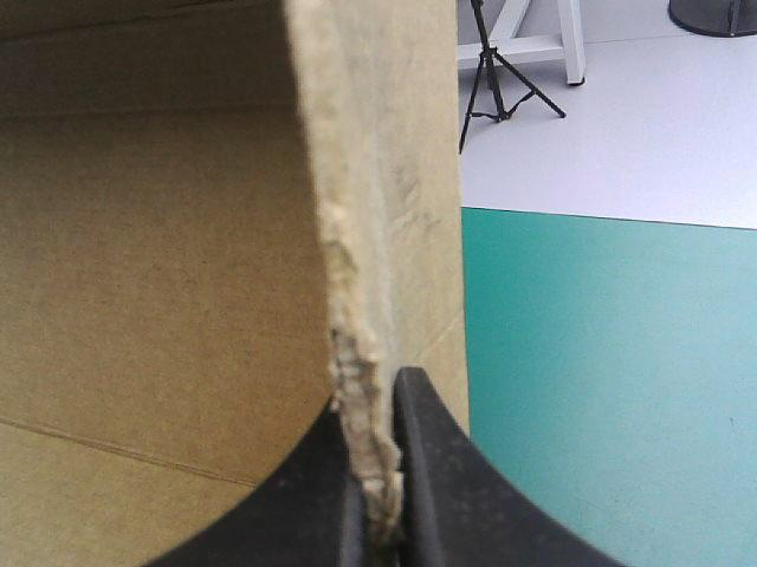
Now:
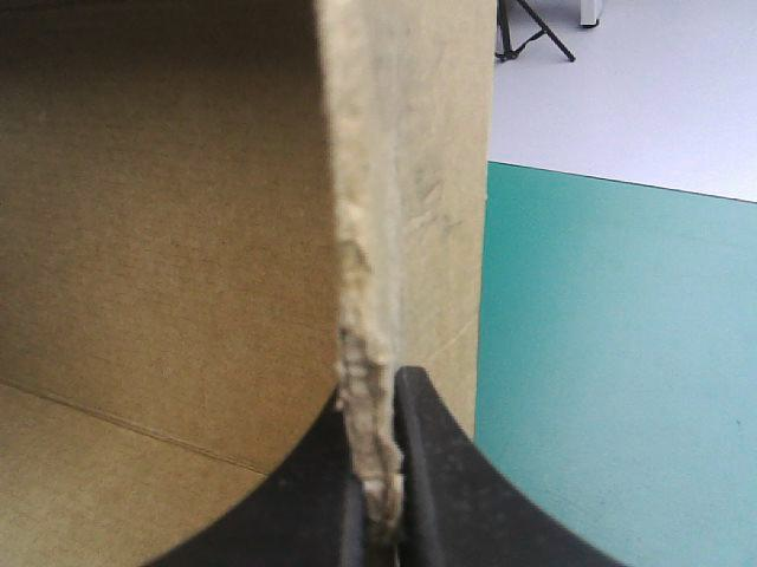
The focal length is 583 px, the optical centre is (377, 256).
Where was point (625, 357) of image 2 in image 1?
[624, 369]
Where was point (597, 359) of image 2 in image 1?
[600, 374]
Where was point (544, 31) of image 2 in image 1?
[534, 92]
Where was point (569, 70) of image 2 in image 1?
[560, 125]
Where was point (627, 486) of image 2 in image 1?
[636, 482]
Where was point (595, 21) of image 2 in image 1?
[581, 80]
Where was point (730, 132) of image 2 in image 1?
[719, 172]
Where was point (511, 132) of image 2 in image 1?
[511, 186]
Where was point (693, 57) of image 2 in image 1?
[677, 105]
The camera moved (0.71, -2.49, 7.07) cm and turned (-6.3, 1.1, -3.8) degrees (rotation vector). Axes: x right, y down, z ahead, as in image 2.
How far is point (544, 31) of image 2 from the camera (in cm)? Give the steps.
Match in image 1: (534, 92)
Lens distortion: small
Without the rotation = (534, 92) rotated by (6.3, -1.1, 3.8) degrees = (541, 32)
Parallax in x = 541 - 544 = -3 px, too small to triangulate
Depth by eye ≈ 223.1 cm
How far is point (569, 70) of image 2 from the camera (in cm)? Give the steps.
Match in image 1: (560, 125)
Lens distortion: small
Without the rotation = (560, 125) rotated by (6.3, -1.1, 3.8) degrees = (564, 69)
Parallax in x = 564 - 569 = -5 px, too small to triangulate
Depth by eye ≈ 207.1 cm
